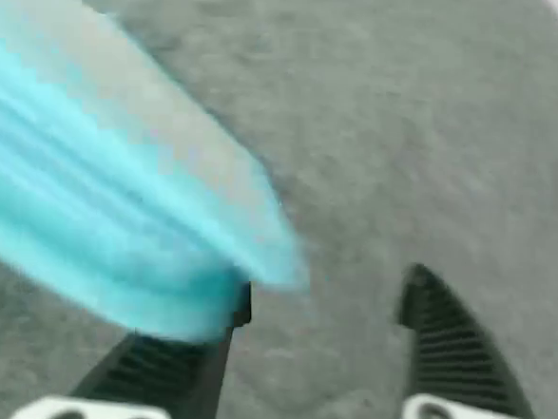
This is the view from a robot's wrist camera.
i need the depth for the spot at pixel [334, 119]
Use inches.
approximately 11 inches
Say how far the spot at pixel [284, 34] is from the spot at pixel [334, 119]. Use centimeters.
approximately 6 centimeters
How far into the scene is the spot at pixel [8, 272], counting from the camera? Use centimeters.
approximately 23 centimeters
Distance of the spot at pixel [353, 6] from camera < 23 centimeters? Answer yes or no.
no
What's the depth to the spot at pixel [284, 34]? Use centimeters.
approximately 28 centimeters
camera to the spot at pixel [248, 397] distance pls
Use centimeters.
approximately 25 centimeters
